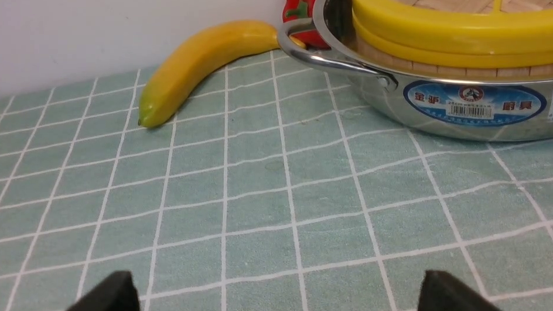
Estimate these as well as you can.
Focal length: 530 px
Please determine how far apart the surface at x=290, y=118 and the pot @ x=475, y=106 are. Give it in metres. 0.152 meters
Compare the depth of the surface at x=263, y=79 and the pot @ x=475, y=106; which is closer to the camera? the pot @ x=475, y=106
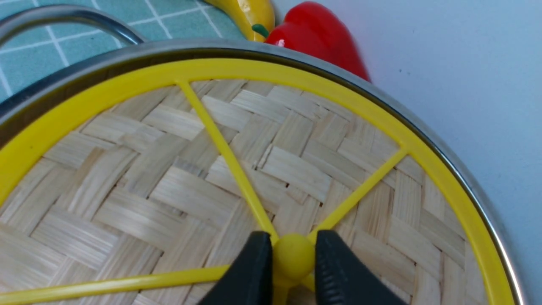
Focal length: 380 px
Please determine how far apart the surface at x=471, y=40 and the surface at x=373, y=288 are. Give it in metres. 0.181 meters
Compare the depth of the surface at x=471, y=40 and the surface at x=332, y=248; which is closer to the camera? the surface at x=332, y=248
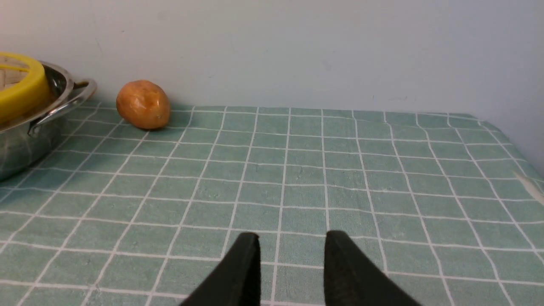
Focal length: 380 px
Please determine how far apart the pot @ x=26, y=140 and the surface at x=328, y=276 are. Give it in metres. 0.397 meters
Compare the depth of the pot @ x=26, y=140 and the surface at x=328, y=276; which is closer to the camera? the surface at x=328, y=276
